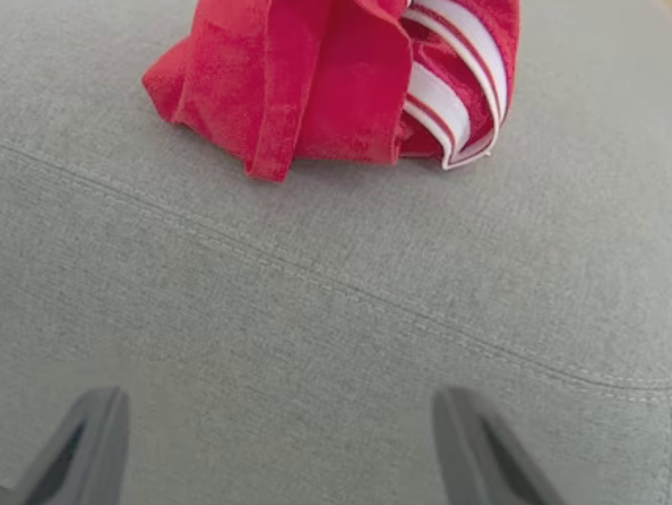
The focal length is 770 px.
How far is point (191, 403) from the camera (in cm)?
36.7
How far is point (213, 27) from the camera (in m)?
0.345
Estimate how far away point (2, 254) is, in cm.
37.8
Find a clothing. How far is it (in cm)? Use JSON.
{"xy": [341, 60], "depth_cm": 31.6}
